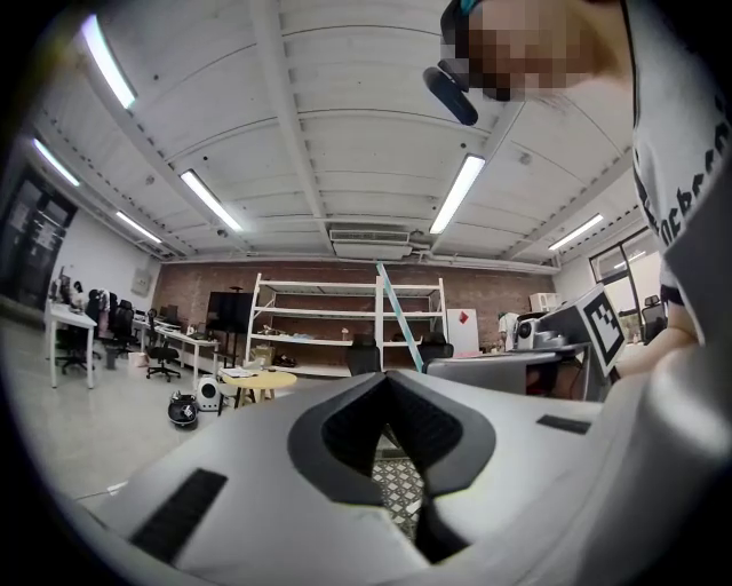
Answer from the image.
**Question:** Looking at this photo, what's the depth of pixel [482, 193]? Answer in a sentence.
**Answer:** In camera coordinates, pixel [482, 193] has a depth of 1.82 m.

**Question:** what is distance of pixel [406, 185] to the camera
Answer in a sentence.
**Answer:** From the viewpoint of this photo, pixel [406, 185] is 1.85 m away.

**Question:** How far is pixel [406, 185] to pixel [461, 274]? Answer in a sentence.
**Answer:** The segment joining pixel [406, 185] and pixel [461, 274] has a length of 2.13 m.

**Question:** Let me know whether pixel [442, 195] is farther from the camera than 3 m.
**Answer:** no

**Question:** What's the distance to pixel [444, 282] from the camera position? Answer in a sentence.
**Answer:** The camera sees pixel [444, 282] at a depth of 3.14 m.

